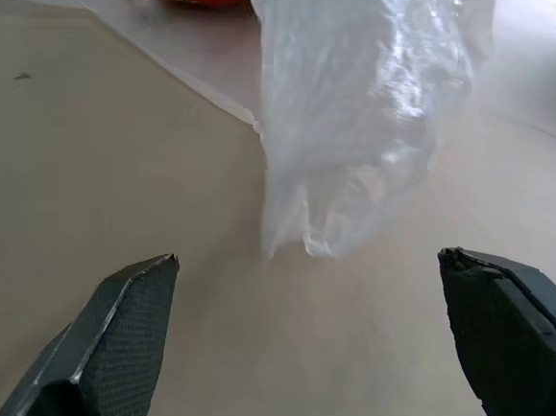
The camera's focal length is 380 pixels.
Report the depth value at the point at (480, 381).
about 3.2 in
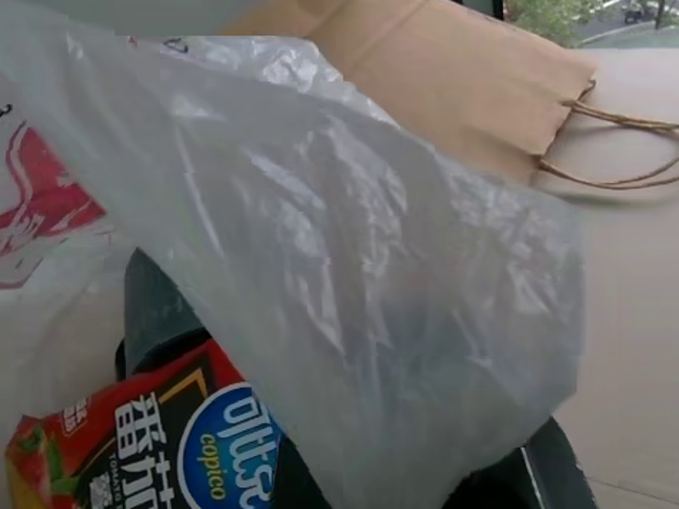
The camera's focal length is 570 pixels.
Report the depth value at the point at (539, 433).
about 2.5 in
